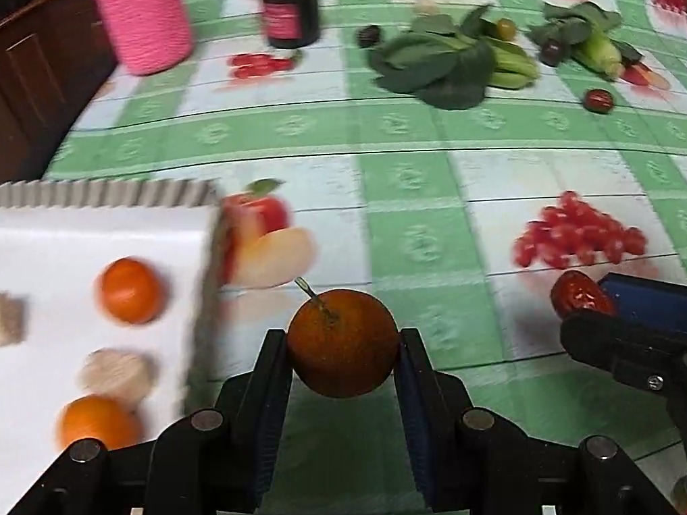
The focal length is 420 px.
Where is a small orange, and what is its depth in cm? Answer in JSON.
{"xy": [343, 353], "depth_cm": 10.1}
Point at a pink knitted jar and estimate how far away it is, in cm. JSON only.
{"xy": [146, 1], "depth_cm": 29.0}
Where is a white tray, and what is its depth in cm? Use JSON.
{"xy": [38, 223], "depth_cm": 20.6}
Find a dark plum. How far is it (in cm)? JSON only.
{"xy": [551, 51], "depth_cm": 32.3}
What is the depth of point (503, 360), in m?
0.170
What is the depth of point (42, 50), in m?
0.963
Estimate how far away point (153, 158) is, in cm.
26.5
